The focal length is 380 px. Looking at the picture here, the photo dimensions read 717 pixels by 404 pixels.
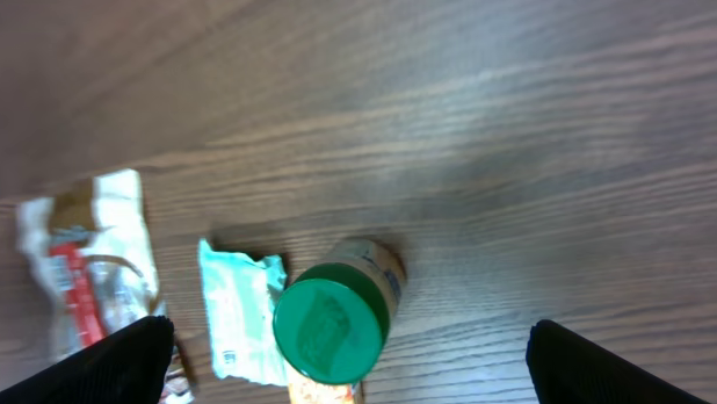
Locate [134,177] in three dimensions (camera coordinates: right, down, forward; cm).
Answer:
(-20.3, -2.3, 33.4)

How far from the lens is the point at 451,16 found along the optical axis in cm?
23.9

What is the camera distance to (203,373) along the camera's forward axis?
1.159 ft

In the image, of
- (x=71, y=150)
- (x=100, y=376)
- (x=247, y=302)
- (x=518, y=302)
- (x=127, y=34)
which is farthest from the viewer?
(x=71, y=150)

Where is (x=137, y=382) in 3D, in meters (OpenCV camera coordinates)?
(-0.049, 0.040, 0.082)

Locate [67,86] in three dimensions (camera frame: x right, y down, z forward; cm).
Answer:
(-26.9, -10.7, 33.9)

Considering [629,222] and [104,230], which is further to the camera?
[104,230]

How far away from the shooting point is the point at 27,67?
34.9 cm

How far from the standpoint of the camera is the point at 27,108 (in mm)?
359

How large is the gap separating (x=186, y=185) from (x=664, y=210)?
344 millimetres

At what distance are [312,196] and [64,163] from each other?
26.2 cm

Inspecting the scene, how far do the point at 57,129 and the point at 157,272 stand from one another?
16.9 cm

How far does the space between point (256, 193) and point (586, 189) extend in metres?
0.233

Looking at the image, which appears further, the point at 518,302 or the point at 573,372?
the point at 518,302

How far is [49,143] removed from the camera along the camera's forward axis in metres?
0.359

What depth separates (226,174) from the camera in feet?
1.007

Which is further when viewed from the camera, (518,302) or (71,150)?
(71,150)

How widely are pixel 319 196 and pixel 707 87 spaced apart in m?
0.242

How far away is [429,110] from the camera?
0.253 m

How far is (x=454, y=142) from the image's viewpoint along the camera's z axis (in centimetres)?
25.2

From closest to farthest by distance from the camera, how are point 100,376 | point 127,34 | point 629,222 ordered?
1. point 100,376
2. point 629,222
3. point 127,34

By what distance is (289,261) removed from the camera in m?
0.304

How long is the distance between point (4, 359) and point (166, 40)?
17.31 inches
